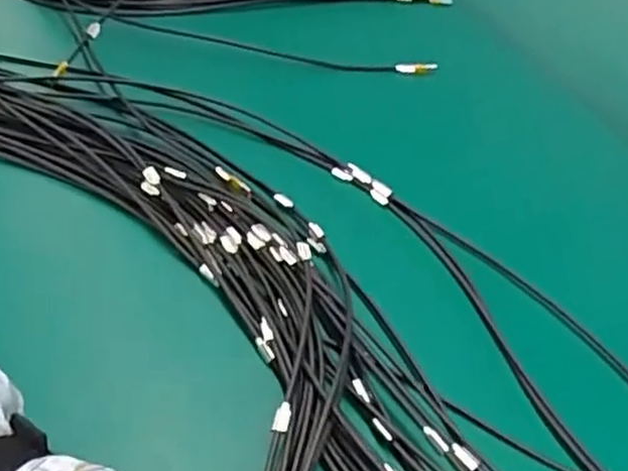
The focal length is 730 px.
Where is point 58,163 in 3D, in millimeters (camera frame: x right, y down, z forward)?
(-191, -53, 559)

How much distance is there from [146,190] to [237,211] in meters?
0.07

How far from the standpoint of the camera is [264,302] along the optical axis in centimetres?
46.7

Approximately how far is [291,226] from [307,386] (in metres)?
0.15

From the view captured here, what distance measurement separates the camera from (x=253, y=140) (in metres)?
0.61

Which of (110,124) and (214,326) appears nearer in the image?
(214,326)

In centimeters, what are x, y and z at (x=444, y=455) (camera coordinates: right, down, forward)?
(7.1, 12.0, 39.4)

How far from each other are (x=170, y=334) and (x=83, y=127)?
191mm

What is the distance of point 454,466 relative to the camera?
0.39 meters

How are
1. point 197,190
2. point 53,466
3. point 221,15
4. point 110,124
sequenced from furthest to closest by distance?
point 221,15 > point 110,124 > point 197,190 > point 53,466

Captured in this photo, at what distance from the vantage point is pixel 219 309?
0.48 m

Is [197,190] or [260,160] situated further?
[260,160]

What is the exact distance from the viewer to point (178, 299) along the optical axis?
0.50 metres

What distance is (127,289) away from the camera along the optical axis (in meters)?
0.52

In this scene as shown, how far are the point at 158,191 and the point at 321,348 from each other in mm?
174

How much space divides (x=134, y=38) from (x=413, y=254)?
345 millimetres

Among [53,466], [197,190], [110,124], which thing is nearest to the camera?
[53,466]

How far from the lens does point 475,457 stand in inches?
15.66

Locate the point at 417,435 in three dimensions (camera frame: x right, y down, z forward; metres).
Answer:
(0.058, 0.111, 0.402)

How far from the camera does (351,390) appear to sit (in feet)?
1.40

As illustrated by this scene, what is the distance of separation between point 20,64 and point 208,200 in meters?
0.25

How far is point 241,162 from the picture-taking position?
593 millimetres

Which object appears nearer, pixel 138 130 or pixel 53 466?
pixel 53 466
